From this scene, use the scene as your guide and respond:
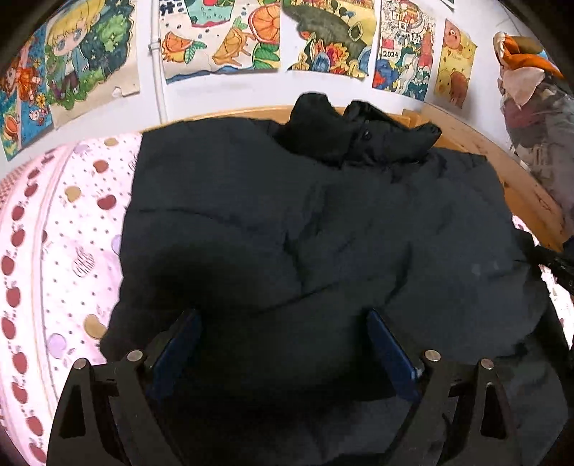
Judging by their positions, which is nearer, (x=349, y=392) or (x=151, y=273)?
(x=349, y=392)

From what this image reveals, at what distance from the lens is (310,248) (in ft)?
0.446

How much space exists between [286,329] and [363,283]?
0.054m

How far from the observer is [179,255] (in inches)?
4.71

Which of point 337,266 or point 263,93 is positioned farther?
point 263,93

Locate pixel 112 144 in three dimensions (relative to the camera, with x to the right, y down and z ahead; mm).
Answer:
(-188, -115, 169)

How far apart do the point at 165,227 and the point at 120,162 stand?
124mm

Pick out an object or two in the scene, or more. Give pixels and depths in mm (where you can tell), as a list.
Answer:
- wooden-framed bed (516,186)
- black padded jacket (308,229): 147 mm

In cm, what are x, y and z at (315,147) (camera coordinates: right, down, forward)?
(3.4, -11.2, 22.5)

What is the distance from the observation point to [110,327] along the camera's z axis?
0.295 feet

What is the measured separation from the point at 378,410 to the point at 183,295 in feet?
0.401

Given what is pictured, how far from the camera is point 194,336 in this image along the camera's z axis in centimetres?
9.6

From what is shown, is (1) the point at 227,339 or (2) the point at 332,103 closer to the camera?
(1) the point at 227,339

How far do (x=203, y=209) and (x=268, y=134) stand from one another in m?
0.143

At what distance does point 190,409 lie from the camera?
3.13 inches

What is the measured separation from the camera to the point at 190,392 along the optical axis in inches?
3.30

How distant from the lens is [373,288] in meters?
0.124

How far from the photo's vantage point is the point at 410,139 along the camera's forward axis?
22.9cm
